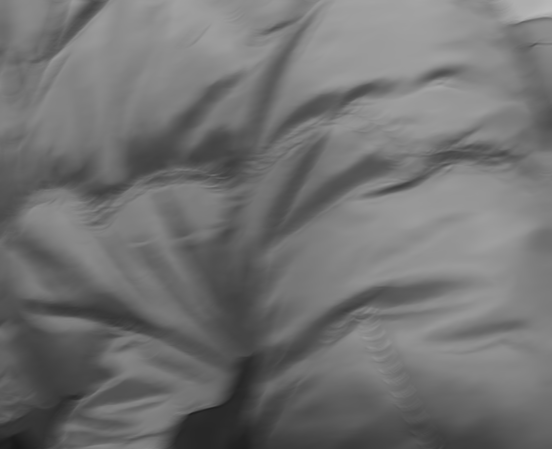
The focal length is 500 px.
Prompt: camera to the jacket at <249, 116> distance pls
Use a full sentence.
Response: The image puts the jacket at <249, 116> at a depth of 11.9cm.

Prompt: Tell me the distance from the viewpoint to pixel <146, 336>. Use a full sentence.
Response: Looking through the camera, pixel <146, 336> is about 13.5cm away.

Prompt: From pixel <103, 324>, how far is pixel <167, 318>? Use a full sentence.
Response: The straight-line distance between pixel <103, 324> and pixel <167, 318> is 2.5cm.

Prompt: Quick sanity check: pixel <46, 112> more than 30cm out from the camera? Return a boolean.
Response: false

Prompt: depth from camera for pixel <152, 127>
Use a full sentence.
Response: The distance between the lens and pixel <152, 127> is 13.2cm.

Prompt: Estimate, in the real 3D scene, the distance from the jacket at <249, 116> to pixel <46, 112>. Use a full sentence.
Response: In the real scene, the jacket at <249, 116> and pixel <46, 112> are separated by 7.8cm, point to point.

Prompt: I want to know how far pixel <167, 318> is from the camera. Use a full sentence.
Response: Looking through the camera, pixel <167, 318> is about 13.2cm away.

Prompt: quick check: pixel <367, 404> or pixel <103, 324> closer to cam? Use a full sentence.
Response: Between pixel <103, 324> and pixel <367, 404>, the nearer to the camera turns out to be pixel <367, 404>.

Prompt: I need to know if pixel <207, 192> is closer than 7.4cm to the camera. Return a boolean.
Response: false

